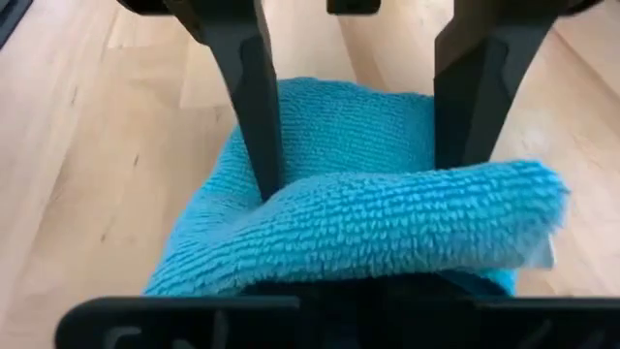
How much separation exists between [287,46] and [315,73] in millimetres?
29

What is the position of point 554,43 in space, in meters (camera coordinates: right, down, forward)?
(0.154, -0.083, 0.194)

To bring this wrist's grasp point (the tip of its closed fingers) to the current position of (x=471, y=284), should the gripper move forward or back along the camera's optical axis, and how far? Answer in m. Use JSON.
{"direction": "back", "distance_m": 0.033}

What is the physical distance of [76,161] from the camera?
0.447 feet

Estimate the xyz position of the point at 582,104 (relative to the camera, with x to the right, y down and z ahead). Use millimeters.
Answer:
(145, -38, 163)

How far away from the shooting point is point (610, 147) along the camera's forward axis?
147mm

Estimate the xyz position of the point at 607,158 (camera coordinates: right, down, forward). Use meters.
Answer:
(0.139, -0.008, 0.144)

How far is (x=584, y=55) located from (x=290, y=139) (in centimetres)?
19.6

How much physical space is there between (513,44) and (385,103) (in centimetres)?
4.6

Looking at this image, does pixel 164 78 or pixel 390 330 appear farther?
pixel 164 78

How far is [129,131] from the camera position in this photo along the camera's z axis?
14.6 centimetres

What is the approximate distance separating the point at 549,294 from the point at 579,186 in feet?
0.182

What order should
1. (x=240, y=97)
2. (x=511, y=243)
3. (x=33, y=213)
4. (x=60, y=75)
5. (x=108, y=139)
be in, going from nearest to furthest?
1. (x=511, y=243)
2. (x=240, y=97)
3. (x=33, y=213)
4. (x=108, y=139)
5. (x=60, y=75)

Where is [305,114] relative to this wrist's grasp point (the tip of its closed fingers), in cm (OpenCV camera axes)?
(-1.1, -4.2, 1.0)

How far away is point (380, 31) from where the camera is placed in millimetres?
195

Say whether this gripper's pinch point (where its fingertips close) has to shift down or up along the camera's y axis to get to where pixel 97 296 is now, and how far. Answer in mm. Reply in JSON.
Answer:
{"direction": "down", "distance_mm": 22}

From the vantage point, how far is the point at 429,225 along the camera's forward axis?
0.207ft

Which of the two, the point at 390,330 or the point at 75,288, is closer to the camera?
the point at 390,330

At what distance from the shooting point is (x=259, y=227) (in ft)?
0.233

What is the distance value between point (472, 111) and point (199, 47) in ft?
0.495

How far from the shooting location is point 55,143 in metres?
0.141

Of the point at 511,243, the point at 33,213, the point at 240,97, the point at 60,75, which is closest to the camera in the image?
the point at 511,243

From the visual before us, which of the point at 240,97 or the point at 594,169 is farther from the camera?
the point at 594,169

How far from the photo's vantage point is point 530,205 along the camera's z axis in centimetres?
6.3

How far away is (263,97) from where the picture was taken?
3.83 inches

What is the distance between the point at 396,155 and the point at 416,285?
6.1 cm

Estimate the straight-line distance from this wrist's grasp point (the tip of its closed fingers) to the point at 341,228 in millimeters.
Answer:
44
